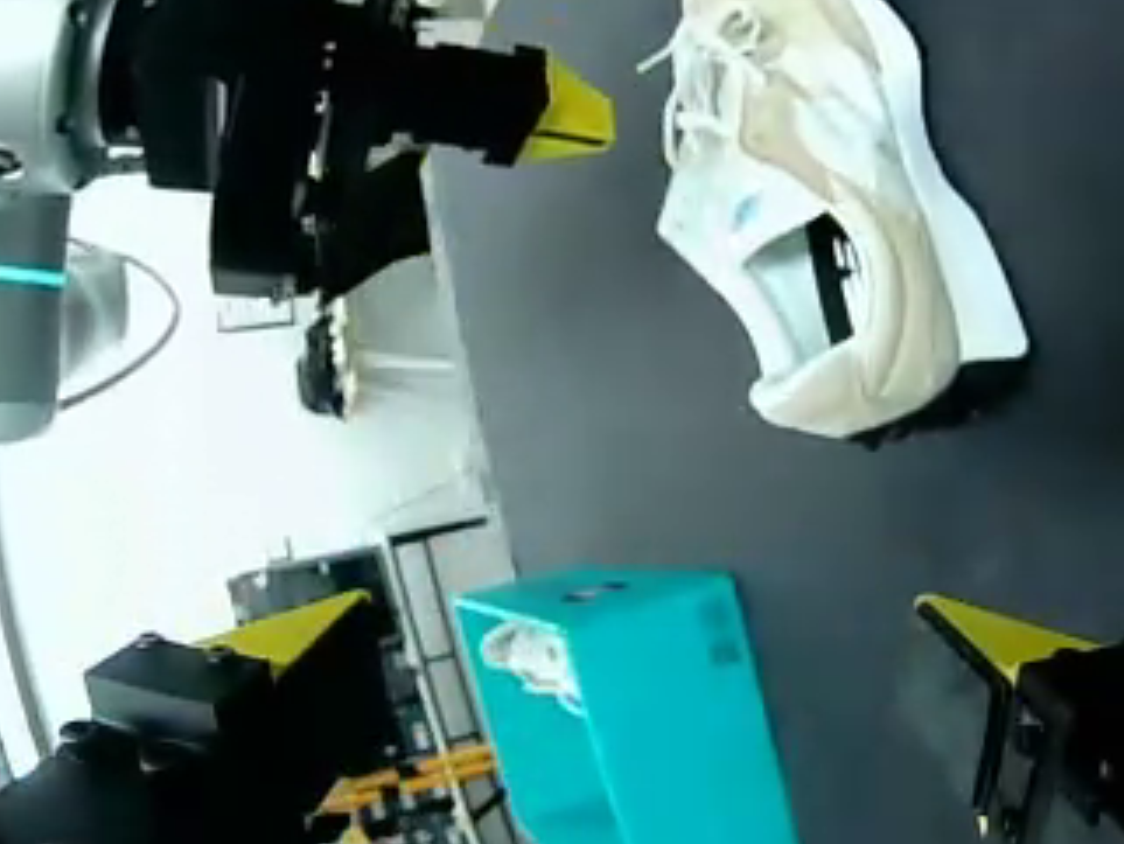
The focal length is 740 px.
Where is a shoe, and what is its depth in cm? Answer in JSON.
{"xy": [849, 225], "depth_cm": 28.8}
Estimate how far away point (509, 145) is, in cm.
27.1
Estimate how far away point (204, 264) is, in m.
2.97
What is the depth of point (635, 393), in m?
0.63
